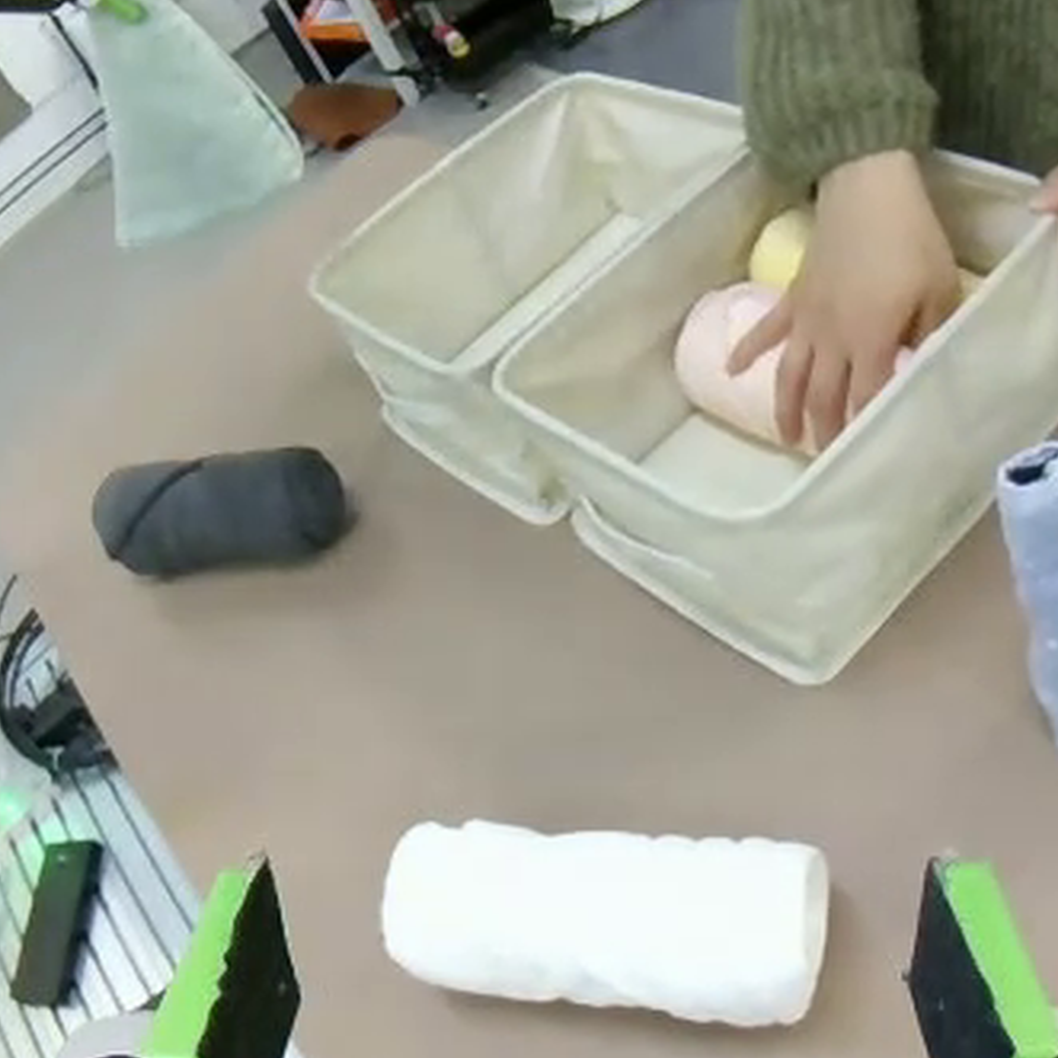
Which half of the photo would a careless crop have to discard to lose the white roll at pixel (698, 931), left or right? Right.
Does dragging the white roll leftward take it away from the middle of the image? No.
